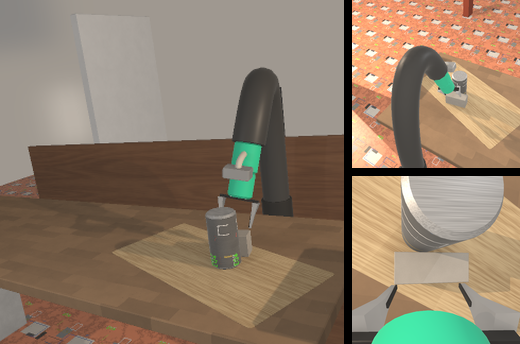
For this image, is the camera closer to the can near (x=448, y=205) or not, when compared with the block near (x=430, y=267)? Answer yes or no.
Yes
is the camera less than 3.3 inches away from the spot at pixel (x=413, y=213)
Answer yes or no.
Yes
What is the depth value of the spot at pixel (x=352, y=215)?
6.0 inches
